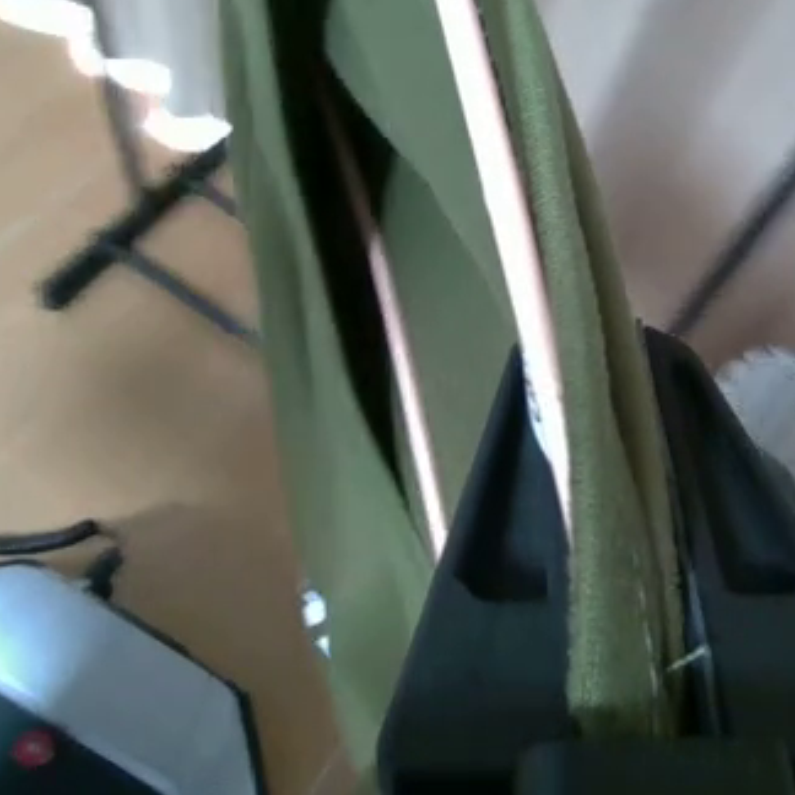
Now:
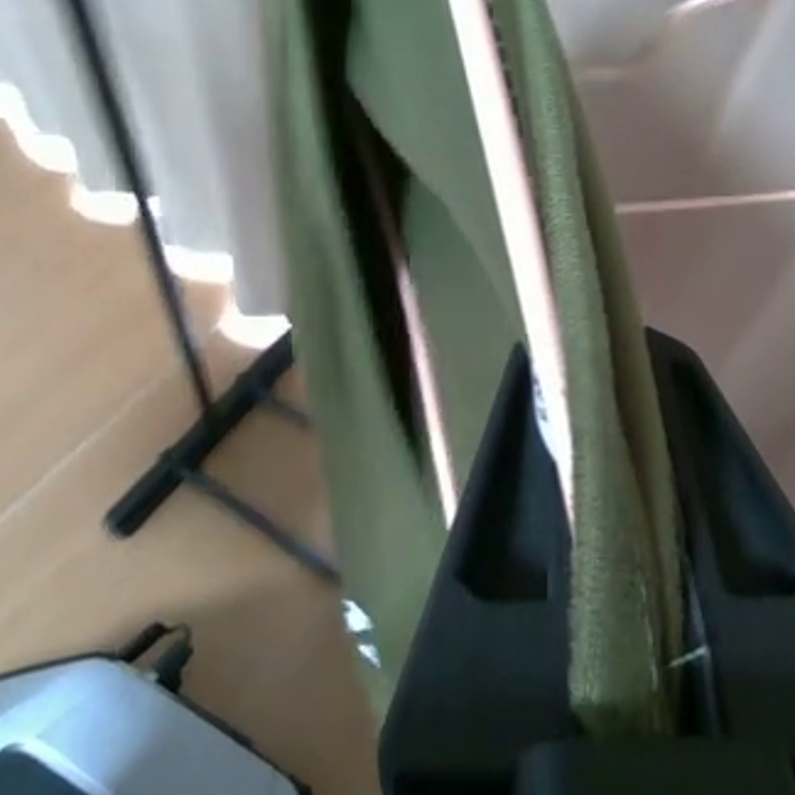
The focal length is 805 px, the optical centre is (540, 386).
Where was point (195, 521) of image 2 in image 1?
[130, 298]
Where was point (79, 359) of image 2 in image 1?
[10, 142]
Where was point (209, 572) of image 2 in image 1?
[142, 344]
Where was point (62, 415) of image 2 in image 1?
out of view
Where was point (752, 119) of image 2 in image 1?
out of view
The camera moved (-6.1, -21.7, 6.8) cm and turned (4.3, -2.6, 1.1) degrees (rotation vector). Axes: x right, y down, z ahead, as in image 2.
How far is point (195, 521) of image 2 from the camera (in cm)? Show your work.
Match in image 1: (130, 298)
Lens distortion: small
Corrected for the turn = (130, 298) rotated by (-4.3, 2.6, -1.1) degrees = (176, 367)
Disparity in y = 367 - 521 = -154 px
Pixels from centre = 367 - 386 = -19 px
Depth = (focal length * move down - pixels from centre * move ahead) / disparity = (805 * (-21.7) - (-19) * 6.8) / (-154) = (-17468.5 - (-129.2)) / (-154) = -17339.3 / (-154) = 112.6 cm
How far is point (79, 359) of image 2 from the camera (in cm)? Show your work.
Match in image 1: (10, 142)
Lens distortion: small
Corrected for the turn = (10, 142) rotated by (-4.3, 2.6, -1.1) degrees = (66, 222)
Disparity in y = 222 - 359 = -137 px
Pixels from centre = 222 - 386 = -164 px
Depth = (focal length * move down - pixels from centre * move ahead) / disparity = (805 * (-21.7) - (-164) * 6.8) / (-137) = (-17468.5 - (-1115.2)) / (-137) = -16353.3 / (-137) = 119.4 cm
